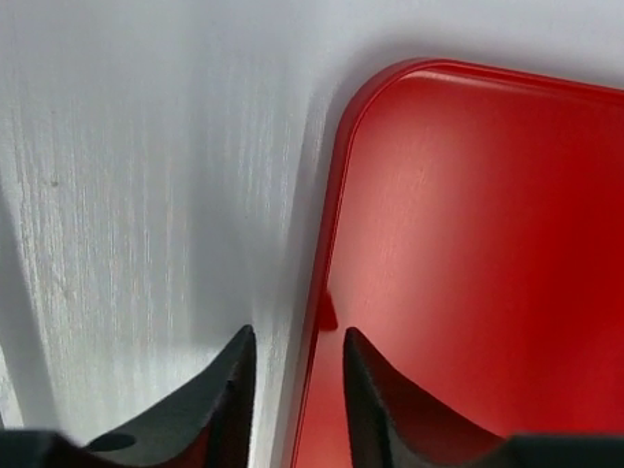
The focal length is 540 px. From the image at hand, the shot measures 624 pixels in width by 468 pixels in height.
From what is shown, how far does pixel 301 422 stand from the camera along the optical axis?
0.541 ft

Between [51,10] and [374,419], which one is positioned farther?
[51,10]

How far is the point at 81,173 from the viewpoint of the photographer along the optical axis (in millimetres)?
126

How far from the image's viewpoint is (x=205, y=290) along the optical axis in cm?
14.4

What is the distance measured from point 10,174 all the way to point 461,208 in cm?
11.6

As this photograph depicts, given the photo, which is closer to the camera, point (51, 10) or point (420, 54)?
point (51, 10)

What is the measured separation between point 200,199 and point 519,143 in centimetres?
8.9

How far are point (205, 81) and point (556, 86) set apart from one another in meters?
0.092

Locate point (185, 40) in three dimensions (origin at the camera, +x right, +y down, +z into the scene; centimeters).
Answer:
(-2.8, -4.3, 12.2)

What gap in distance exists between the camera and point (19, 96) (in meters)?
0.118

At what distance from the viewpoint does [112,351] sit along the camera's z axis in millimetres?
144

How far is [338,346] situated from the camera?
0.161 m

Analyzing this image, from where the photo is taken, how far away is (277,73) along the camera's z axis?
0.130 meters

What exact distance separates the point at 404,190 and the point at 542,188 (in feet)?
0.145

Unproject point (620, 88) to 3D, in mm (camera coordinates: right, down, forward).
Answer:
(87, -41, 154)

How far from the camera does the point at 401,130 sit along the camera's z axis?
0.141 m

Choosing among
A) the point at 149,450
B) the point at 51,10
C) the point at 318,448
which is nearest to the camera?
the point at 149,450

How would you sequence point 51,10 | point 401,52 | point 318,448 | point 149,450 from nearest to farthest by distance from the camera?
point 149,450 < point 51,10 < point 401,52 < point 318,448

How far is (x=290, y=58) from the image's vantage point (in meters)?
0.129

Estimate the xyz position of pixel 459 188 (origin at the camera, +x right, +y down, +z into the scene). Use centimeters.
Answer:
(4.1, -1.3, 15.2)

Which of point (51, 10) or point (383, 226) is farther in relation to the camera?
point (383, 226)

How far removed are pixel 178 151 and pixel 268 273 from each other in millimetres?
40

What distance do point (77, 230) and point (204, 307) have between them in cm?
3.8
